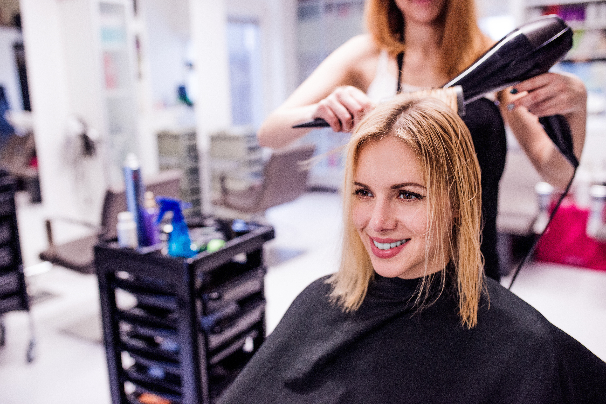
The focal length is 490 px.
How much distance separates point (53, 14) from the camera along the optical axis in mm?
3125

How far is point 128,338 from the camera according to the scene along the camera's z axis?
161 centimetres

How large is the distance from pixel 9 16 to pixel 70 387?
6.74 feet

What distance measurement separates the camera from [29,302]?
2156 millimetres

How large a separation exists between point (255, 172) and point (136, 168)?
98.5 inches

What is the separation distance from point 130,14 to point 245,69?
92.3 inches

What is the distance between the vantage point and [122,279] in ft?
5.24

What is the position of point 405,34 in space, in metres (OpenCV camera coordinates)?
(0.21, -0.34, 1.00)

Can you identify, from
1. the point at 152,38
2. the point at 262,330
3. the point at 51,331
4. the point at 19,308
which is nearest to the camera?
the point at 262,330

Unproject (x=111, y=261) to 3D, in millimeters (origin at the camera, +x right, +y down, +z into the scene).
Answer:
(-634, 199, 1610)

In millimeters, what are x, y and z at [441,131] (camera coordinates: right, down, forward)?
(216, -110, 755)

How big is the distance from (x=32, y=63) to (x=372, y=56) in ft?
8.98

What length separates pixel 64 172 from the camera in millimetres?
3279

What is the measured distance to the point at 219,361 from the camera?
158cm

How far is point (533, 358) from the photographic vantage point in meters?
0.74

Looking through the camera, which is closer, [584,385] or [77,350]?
[584,385]

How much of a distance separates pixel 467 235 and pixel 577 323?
303mm

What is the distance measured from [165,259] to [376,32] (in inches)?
35.3

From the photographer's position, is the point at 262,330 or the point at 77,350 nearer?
the point at 262,330

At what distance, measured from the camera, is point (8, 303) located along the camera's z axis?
6.82ft

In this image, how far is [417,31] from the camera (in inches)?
37.8

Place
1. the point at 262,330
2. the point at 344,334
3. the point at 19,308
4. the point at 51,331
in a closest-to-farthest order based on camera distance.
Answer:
the point at 344,334
the point at 262,330
the point at 19,308
the point at 51,331

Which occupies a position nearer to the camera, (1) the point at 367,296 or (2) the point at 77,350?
(1) the point at 367,296
